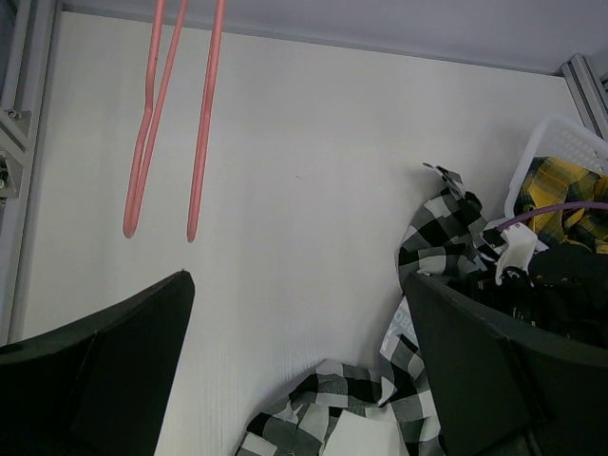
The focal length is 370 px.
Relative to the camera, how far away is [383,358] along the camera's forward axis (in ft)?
1.616

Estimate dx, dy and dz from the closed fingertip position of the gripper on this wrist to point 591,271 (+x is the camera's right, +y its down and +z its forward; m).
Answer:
(0.261, 0.017, 0.183)

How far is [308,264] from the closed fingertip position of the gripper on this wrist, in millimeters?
386

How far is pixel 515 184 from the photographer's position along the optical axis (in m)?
0.537

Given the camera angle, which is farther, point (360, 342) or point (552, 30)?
point (552, 30)

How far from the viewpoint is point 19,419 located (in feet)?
0.198

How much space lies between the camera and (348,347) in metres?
0.509

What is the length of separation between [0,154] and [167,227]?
7.76 inches

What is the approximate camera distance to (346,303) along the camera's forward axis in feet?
1.735

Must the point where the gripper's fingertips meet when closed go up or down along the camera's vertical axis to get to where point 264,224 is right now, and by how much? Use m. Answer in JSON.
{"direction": "up", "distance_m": 0.029}

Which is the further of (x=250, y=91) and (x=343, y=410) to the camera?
(x=250, y=91)

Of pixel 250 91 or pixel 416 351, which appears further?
pixel 250 91

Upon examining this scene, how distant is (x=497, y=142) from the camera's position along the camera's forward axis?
70.1cm

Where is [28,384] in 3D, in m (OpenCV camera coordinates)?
(-0.046, 0.025, 0.061)

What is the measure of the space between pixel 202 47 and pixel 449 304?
0.641 meters

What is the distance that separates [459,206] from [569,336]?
0.244 meters

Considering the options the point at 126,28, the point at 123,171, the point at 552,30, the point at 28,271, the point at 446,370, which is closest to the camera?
the point at 446,370

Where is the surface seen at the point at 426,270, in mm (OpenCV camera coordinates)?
(178, 57, 545)

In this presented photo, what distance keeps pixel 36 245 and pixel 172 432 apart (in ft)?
0.934

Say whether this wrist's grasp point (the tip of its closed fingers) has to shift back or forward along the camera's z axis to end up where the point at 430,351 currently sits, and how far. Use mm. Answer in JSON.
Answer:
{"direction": "back", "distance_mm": 26}

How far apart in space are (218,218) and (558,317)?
16.58 inches

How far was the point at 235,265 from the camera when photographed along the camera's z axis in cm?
50.9

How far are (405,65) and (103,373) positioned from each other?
2.497ft

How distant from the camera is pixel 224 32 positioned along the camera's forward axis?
0.636 m

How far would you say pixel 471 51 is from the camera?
2.490 feet

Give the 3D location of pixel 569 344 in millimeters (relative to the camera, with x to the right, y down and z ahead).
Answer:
(55, 24, 77)

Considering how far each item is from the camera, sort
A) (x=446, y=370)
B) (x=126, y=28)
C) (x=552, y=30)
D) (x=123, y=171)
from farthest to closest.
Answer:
(x=552, y=30), (x=126, y=28), (x=123, y=171), (x=446, y=370)
